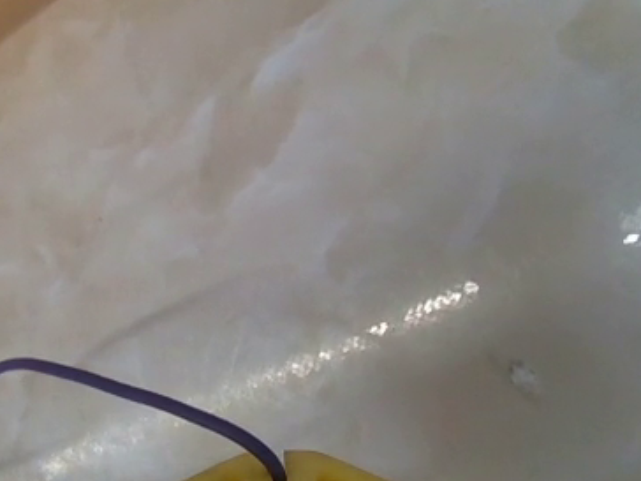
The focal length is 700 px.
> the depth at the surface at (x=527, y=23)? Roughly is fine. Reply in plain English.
The surface at (x=527, y=23) has a depth from the camera of 12 centimetres.
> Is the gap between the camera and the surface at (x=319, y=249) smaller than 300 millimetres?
Yes.
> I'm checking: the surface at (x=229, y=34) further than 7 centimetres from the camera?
Yes.
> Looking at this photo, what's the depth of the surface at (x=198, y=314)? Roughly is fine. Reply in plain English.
In camera coordinates, the surface at (x=198, y=314) has a depth of 13 centimetres.
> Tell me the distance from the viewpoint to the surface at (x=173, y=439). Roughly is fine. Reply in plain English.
From where the picture was taken, the surface at (x=173, y=439) is about 13 centimetres away.
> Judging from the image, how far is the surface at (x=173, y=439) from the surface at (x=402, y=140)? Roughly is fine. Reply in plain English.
The Euclidean distance from the surface at (x=173, y=439) to the surface at (x=402, y=140) measures 7 centimetres.
